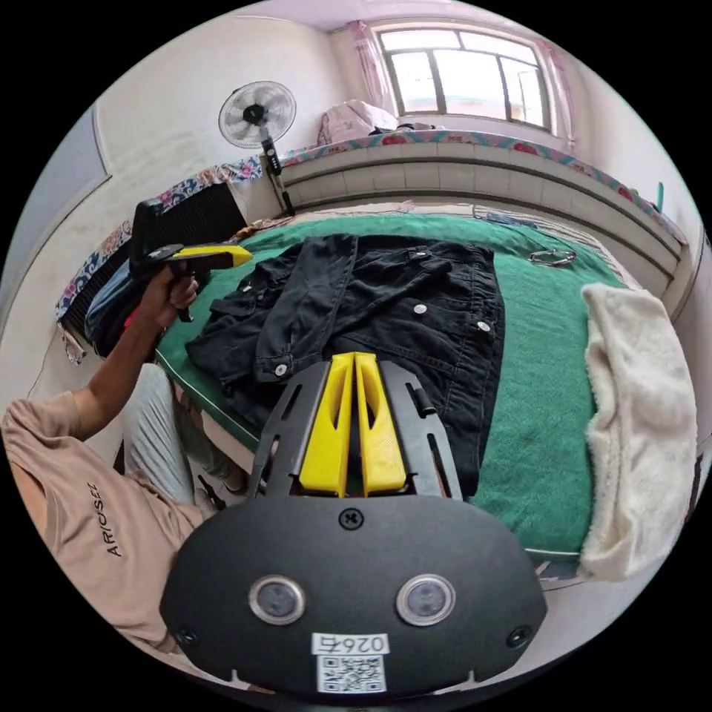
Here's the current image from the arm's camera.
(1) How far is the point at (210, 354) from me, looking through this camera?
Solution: 42 cm
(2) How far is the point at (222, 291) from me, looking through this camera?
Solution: 65 cm
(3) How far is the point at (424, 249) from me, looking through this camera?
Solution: 42 cm
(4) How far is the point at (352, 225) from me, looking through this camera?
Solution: 67 cm
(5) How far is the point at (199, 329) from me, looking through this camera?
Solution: 53 cm
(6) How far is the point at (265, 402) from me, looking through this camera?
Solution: 32 cm
